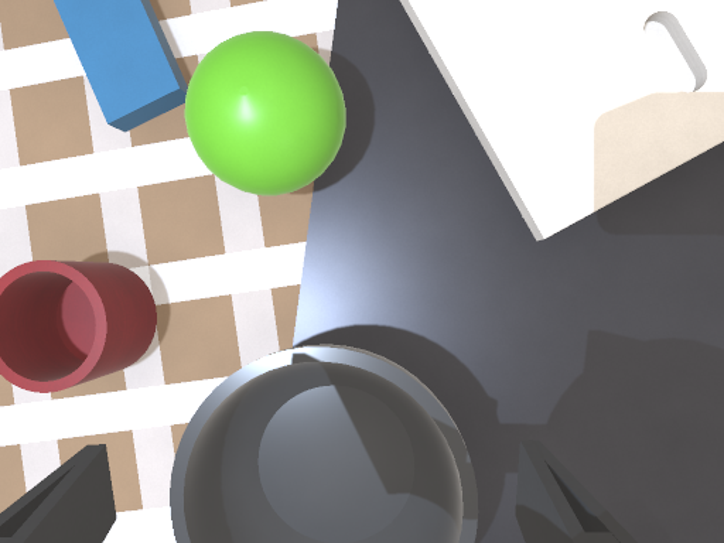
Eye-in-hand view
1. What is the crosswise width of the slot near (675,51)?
13 millimeters.
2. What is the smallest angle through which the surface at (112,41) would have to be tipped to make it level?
0°.
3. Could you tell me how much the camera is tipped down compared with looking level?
85°.
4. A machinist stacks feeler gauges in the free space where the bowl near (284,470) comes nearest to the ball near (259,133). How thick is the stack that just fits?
55 millimeters.
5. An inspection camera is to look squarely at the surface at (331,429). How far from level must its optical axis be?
90°.
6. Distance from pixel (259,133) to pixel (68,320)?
127 millimeters.
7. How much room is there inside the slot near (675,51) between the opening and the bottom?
9 millimeters.
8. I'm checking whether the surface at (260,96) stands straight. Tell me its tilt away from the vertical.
80°.
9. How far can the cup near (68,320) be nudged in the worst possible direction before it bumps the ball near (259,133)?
57 millimeters.
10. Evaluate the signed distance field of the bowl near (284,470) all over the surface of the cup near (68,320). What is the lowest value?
41 millimeters.
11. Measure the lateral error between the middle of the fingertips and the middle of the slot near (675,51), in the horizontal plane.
165 millimeters.
